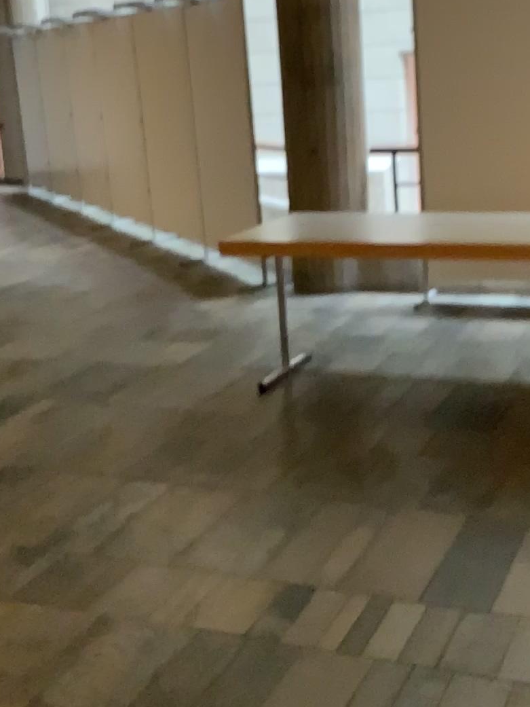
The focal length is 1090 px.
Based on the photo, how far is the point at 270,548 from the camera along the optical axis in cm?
353

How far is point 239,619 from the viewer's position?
10.2 ft

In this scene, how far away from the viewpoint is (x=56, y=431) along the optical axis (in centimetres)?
474

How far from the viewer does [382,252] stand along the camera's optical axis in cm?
461

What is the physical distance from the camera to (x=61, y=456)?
14.6 feet

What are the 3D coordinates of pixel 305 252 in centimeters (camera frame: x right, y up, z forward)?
(18, 43, 473)

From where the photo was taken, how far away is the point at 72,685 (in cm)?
287

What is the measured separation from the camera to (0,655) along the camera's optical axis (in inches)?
120

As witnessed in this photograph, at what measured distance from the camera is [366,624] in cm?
304

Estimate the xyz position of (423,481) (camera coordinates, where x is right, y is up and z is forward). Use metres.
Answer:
(0.57, -0.46, 3.95)

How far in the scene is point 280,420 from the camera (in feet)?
15.4
